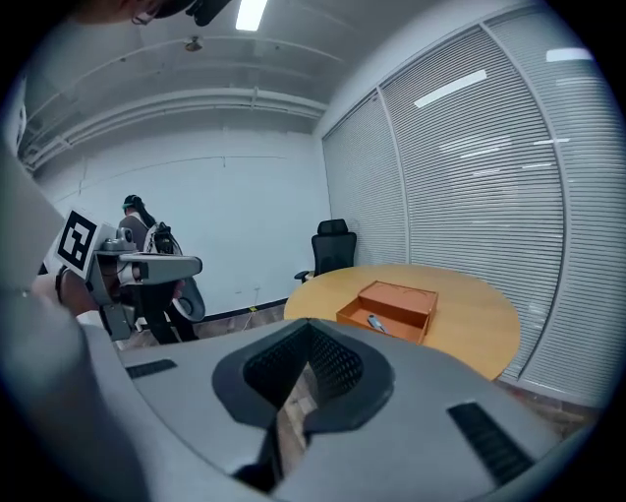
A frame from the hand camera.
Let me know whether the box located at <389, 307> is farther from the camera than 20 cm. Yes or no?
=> yes
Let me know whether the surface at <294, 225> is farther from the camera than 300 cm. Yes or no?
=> no
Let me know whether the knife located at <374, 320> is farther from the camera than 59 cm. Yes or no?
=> no
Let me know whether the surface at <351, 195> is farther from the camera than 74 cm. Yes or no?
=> yes
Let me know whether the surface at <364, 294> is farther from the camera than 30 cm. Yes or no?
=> yes
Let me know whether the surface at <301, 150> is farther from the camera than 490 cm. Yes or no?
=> no
